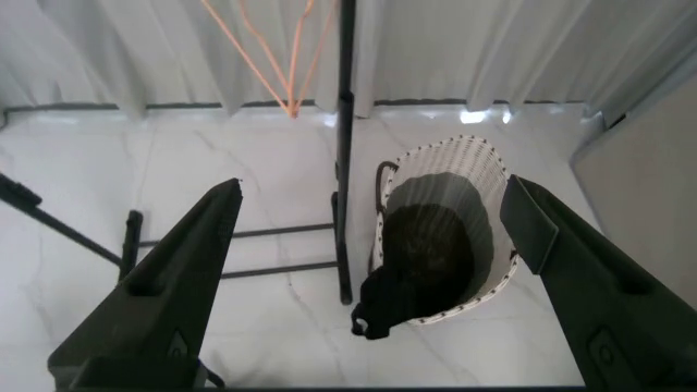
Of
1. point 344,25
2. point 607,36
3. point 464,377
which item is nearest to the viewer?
point 344,25

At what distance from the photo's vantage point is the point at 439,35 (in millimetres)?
1253

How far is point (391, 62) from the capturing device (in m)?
1.330

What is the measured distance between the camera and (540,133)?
5.013 feet

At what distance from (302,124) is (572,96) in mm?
1209

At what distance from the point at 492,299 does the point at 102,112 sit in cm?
165.3

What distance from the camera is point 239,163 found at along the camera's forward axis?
137.2 cm

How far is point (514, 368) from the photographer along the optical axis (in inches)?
42.65

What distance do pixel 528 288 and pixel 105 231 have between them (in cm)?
147.4

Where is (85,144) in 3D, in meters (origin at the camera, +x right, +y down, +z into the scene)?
(-1.010, -0.207, 1.369)

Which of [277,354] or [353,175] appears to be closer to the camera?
[277,354]

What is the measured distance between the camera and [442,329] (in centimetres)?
112.7

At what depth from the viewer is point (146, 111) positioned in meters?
1.440

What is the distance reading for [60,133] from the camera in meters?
1.383

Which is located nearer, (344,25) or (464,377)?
(344,25)

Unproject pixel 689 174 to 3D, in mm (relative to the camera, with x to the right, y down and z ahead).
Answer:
(1004, -66, 1012)

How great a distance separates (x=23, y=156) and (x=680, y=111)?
7.291 ft

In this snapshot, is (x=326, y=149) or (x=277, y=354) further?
(x=326, y=149)

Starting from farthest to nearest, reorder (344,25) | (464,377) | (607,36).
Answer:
1. (607,36)
2. (464,377)
3. (344,25)

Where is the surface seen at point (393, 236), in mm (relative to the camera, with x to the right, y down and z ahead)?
(161, 131, 1172)

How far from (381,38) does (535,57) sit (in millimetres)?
589

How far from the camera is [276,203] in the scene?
1.305m

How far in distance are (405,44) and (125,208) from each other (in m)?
1.167
